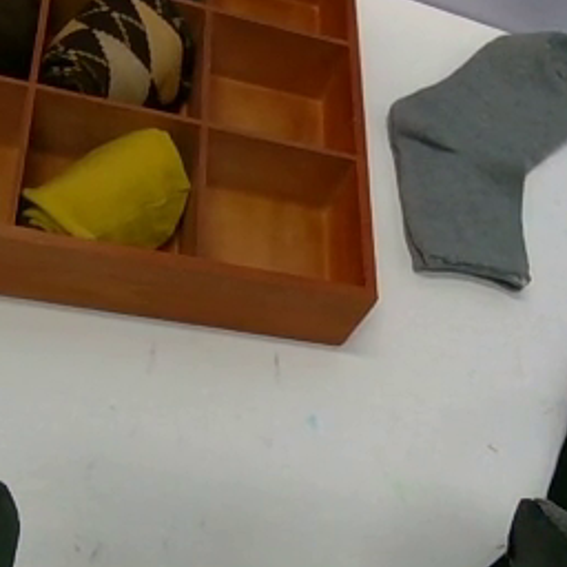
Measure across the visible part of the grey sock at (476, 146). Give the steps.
True size ≈ 10.4 cm
Endpoints: (388, 113), (533, 168)
Size in pixels = sqrt((533 - 388)^2 + (168 - 113)^2) = 155 px
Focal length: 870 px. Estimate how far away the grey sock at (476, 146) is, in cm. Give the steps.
Distance = focal length * true size / size in pixels = 870 * 10.4 / 155 = 58.4 cm
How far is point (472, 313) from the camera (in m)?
0.507
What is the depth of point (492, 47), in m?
0.604
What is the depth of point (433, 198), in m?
0.527
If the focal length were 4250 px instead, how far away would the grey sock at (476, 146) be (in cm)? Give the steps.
Distance = focal length * true size / size in pixels = 4250 * 10.4 / 155 = 285.2 cm
